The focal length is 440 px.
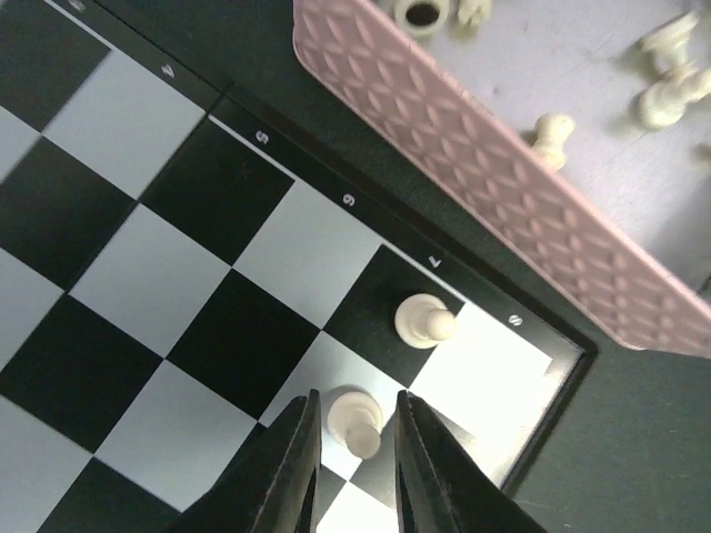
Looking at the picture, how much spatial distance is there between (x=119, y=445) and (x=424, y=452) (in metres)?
0.094

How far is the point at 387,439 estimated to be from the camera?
127 mm

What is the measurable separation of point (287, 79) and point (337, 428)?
0.368ft

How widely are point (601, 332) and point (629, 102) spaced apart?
0.277 feet

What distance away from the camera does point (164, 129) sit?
12.5 centimetres

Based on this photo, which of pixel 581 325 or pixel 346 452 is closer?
pixel 346 452

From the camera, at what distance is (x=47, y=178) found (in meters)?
0.120

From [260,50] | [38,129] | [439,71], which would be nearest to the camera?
[439,71]

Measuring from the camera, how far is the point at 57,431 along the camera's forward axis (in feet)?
0.382

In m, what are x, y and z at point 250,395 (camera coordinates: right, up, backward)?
(-0.030, -0.036, -0.123)

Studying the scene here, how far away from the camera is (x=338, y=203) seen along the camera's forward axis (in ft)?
0.425

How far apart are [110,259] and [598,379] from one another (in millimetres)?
163

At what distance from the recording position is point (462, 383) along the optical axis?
0.429ft

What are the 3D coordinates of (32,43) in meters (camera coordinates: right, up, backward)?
(-0.091, 0.064, -0.122)

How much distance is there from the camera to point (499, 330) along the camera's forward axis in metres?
0.133

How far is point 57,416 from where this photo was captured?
117 millimetres

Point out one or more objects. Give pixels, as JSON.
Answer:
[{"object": "cream-white pawn", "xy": [358, 420]}]

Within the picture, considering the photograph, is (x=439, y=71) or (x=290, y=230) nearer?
(x=439, y=71)
